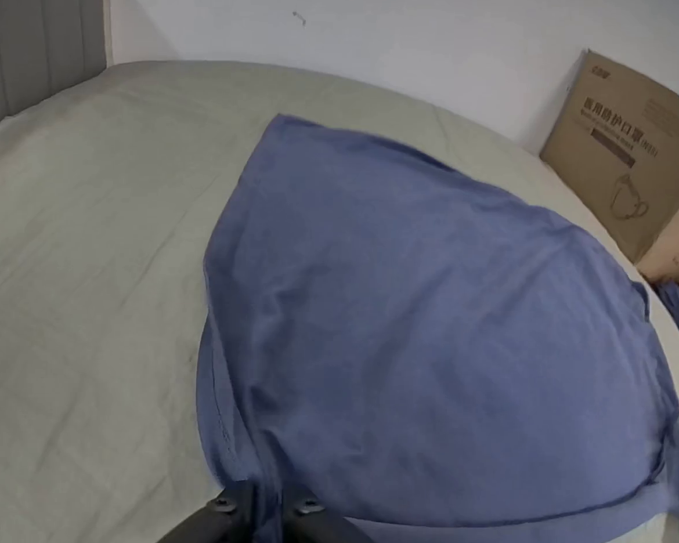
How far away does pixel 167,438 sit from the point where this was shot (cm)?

12.0 cm

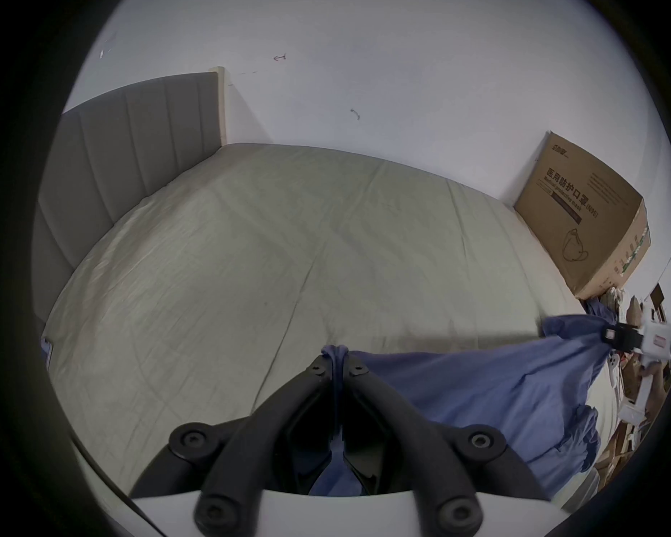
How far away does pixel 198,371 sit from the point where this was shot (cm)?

17.9 cm

